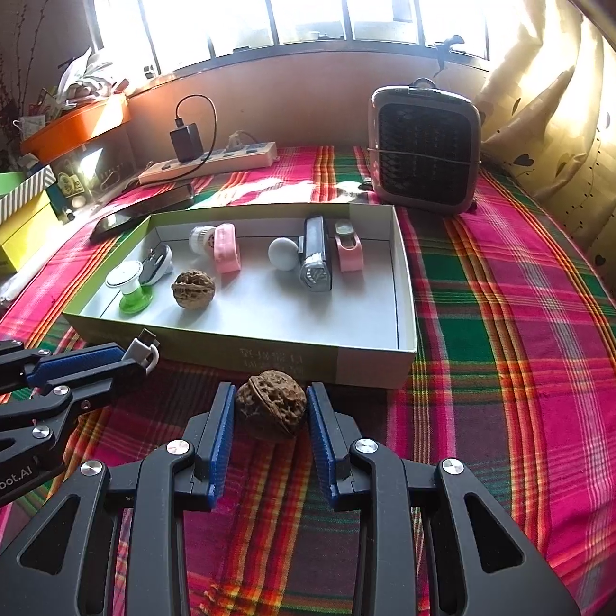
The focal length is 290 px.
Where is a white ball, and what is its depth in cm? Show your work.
Position in the image: (282, 251)
Edge pixels: (283, 237), (283, 270)
Size in the image = 270 − 237 = 33 px
Real size ≈ 2.6 cm
Distance from the camera = focal length × real size / size in the image = 290 × 2.6 / 33 = 22.8 cm
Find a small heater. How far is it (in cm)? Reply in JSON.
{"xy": [424, 131], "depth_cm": 20.6}
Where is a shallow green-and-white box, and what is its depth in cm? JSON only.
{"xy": [353, 334], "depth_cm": 17.7}
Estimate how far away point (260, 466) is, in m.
0.134
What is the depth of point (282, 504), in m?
0.119
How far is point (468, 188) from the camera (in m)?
0.219
